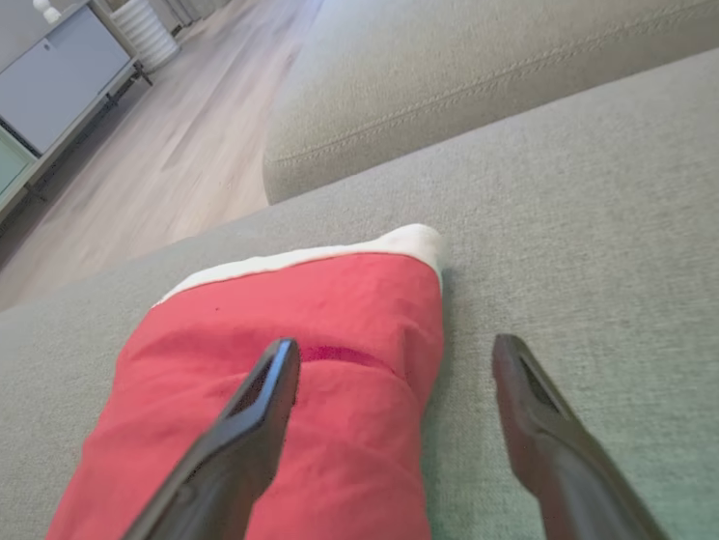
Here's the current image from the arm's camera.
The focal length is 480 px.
For this image, determine the depth of the spot at column 708, row 521. Round it. Say it as you would aloud.
Answer:
ten centimetres
How far off is the spot at column 150, row 90 from whoever took this picture? Round it. Say it as you would aloud.
Answer:
two hundred eighty-four centimetres
camera to the spot at column 555, row 520 distance pls
Round it. Say it as you would aloud.
Answer:
seven centimetres
Distance of the spot at column 87, row 191 from the lens? Round it. Say it as you would aloud.
Answer:
two hundred thirteen centimetres
